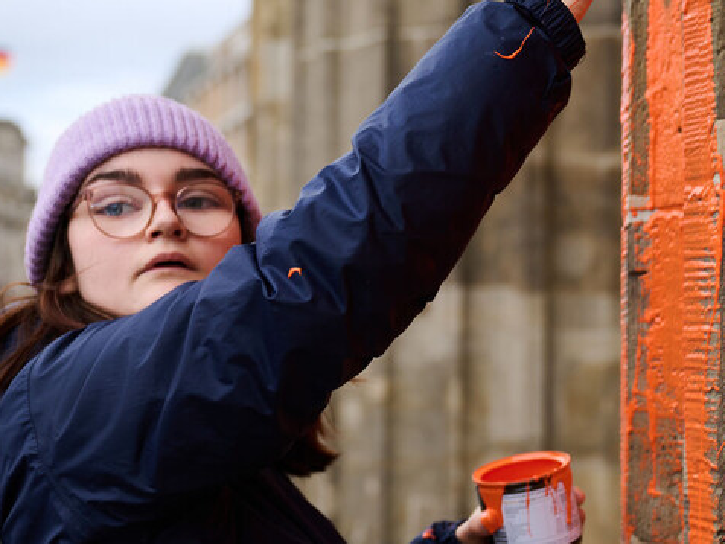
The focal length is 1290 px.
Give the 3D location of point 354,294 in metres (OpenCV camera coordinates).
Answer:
(-0.01, 0.02, 1.35)

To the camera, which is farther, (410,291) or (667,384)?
(667,384)

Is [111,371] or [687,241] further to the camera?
[687,241]

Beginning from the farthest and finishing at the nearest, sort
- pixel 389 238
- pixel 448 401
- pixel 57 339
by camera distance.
pixel 448 401
pixel 57 339
pixel 389 238

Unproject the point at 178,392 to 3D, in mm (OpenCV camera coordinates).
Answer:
(-191, 127, 1380)

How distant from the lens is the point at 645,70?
1.91 m

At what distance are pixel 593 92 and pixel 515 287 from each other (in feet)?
2.43

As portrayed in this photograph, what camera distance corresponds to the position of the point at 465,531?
200 cm

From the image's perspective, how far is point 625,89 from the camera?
198 cm

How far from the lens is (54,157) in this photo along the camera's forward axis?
1908mm

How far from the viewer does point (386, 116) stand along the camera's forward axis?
4.64ft

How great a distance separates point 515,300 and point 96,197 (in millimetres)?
2823

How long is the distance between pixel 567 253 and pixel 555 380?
0.45 m

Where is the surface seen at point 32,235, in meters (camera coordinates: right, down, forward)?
(-0.46, -0.05, 1.90)

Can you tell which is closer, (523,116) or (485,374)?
(523,116)

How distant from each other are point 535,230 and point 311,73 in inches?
41.3

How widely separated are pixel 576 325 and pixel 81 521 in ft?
10.6

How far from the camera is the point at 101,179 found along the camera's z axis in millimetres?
1834

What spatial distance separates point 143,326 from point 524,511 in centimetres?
75

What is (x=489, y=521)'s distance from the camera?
1957mm

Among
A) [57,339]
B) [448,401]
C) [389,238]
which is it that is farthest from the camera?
[448,401]

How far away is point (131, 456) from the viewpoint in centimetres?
142

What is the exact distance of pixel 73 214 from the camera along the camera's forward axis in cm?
186
